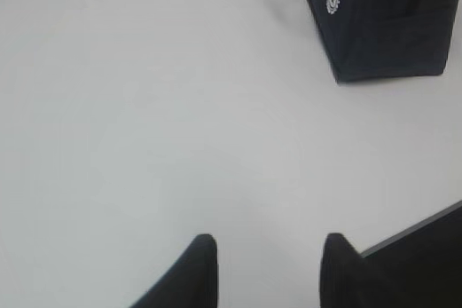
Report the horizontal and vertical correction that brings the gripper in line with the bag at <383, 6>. 0.11 m right and 0.05 m up
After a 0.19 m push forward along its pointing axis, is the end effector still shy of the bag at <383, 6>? Yes
